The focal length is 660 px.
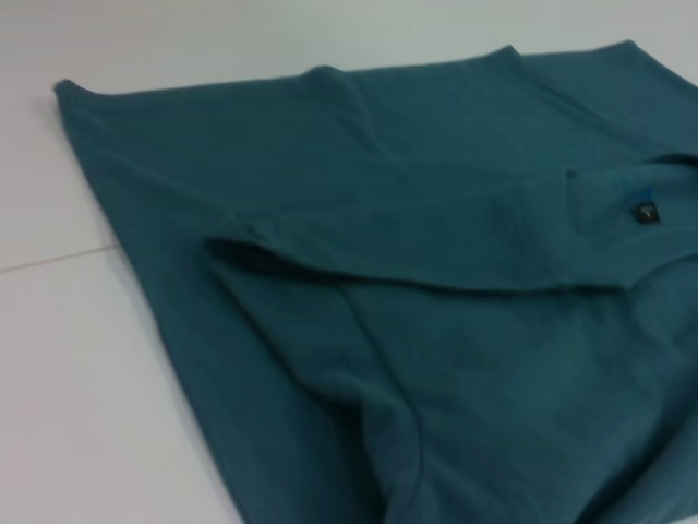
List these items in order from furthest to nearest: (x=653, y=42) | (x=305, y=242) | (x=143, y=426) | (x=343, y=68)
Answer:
1. (x=653, y=42)
2. (x=343, y=68)
3. (x=305, y=242)
4. (x=143, y=426)

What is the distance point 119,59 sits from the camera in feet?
1.591

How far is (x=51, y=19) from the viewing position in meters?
0.519

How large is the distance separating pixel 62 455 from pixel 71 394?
0.092 feet

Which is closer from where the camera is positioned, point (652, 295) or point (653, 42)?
point (652, 295)

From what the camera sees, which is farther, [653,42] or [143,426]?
[653,42]

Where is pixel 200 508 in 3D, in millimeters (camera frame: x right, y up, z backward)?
(-49, -84, -232)

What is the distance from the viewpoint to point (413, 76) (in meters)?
0.532

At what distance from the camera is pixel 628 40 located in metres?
0.663

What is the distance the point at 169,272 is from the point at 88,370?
65 mm

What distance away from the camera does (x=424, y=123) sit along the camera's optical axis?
47.6 centimetres

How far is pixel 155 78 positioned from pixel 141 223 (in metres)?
0.172

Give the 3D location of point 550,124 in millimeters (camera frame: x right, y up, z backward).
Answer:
(157, 107, -503)

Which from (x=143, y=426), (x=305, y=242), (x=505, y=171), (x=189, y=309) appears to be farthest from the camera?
(x=505, y=171)

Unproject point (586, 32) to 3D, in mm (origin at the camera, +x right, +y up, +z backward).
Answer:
(252, 242, -692)

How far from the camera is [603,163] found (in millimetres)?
469

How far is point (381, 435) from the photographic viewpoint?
0.847 ft

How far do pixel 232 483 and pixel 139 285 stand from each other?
11.4 cm

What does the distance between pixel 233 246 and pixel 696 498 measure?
23.2 cm

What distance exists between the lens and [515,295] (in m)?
0.343

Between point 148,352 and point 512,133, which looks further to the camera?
point 512,133

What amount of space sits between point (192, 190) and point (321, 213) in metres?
0.073

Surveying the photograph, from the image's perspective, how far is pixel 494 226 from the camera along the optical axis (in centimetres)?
38.9
